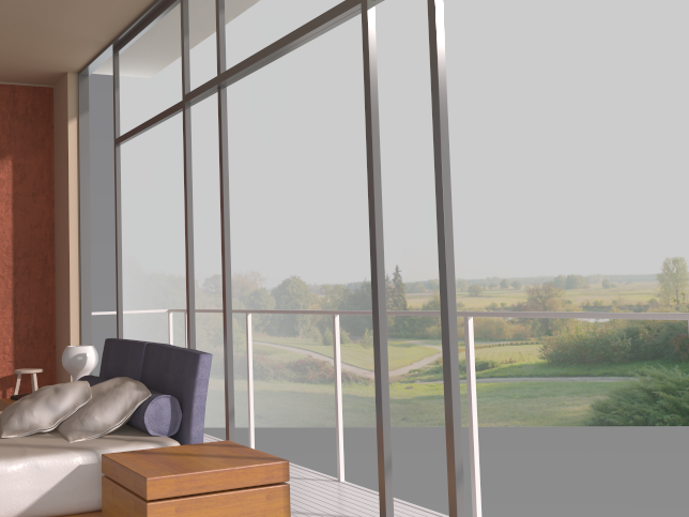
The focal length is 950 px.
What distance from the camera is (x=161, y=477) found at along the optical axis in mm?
3415

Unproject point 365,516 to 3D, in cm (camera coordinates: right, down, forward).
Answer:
(10, 129, 481)

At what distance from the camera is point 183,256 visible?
1010 inches

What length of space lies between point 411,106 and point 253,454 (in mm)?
21424

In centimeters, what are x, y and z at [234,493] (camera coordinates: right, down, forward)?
(-41, 87, 355)

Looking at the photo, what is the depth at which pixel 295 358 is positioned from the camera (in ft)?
82.0

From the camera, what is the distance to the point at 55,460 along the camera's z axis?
3.95 meters

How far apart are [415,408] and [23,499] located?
825 inches

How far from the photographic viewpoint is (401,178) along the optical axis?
24.6 m

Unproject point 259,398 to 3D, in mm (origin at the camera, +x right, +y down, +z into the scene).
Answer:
(-2244, 3684, 25164)

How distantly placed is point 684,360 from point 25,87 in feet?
61.9

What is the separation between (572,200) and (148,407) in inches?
813

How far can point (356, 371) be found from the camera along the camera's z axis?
24.7 meters

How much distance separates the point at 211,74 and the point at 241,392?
28.3ft

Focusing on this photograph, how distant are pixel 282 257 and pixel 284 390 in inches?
137

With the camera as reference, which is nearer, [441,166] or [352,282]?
[441,166]

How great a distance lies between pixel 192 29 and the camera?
273 inches

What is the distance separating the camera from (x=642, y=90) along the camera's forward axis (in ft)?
77.2

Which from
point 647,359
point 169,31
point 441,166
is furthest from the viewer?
point 647,359

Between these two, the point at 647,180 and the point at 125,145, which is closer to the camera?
the point at 647,180

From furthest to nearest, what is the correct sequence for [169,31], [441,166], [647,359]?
[647,359], [169,31], [441,166]

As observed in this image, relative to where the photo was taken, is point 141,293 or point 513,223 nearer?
point 513,223

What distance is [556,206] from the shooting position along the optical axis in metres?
23.8
